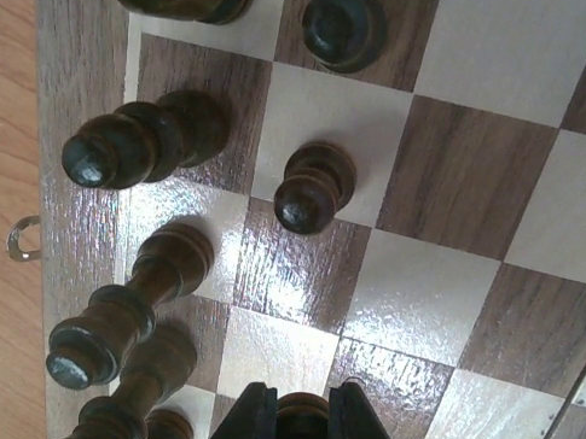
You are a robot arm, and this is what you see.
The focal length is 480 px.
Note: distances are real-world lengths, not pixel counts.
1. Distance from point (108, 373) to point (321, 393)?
6.5 cm
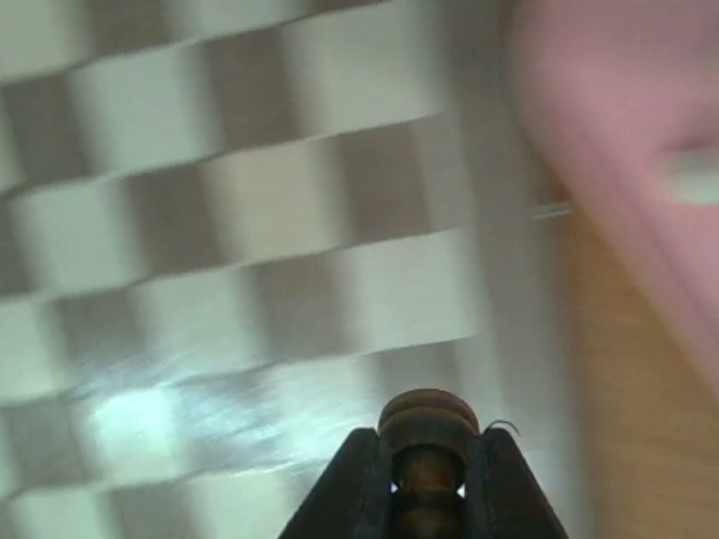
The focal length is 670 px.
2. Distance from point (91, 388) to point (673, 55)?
19.4 cm
